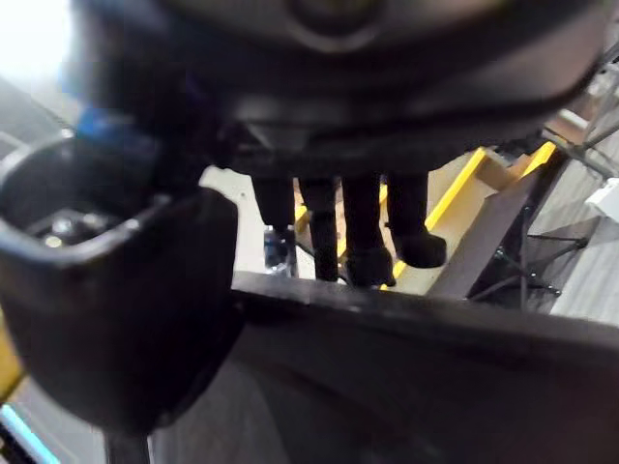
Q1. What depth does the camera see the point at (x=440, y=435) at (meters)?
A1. 0.063

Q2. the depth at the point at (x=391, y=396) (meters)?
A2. 0.066

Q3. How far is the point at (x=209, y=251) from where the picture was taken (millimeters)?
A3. 62

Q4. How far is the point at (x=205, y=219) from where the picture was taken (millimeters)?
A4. 60

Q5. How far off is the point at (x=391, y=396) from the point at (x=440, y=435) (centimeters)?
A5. 1.2

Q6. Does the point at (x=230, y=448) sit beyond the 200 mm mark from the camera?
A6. nope

